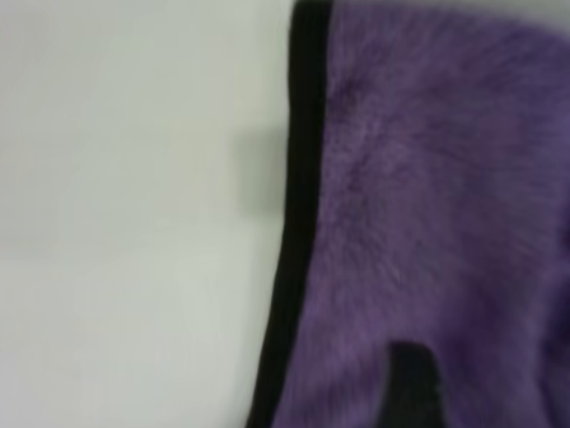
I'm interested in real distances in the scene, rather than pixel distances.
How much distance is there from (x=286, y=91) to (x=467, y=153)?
4.6 centimetres

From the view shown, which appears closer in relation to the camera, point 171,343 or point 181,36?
point 181,36

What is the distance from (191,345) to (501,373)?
0.272 ft

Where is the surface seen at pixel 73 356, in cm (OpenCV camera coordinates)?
(-5.7, 3.8, 21.5)

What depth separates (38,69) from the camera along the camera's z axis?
179mm

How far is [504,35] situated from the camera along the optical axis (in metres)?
0.17

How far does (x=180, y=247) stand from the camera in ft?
0.65

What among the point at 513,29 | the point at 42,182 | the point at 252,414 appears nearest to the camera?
the point at 513,29

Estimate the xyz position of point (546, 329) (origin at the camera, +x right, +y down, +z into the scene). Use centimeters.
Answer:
(6.8, 3.0, 20.2)

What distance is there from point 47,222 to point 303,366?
0.07 meters

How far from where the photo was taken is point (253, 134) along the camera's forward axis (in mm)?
185

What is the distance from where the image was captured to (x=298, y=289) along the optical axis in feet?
0.65

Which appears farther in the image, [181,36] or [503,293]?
[503,293]

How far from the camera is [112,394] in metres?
0.22

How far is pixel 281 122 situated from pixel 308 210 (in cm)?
2.3

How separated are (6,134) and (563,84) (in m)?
0.13

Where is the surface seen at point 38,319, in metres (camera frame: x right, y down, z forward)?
(-0.065, 0.028, 0.210)

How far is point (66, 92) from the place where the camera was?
18.1 cm

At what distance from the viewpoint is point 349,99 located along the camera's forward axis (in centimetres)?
17.9

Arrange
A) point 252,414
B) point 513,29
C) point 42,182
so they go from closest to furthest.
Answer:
point 513,29 → point 42,182 → point 252,414

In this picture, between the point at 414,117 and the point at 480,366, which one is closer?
the point at 414,117

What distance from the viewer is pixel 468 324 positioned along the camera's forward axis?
0.20 meters

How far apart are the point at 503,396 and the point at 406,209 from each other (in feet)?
0.20
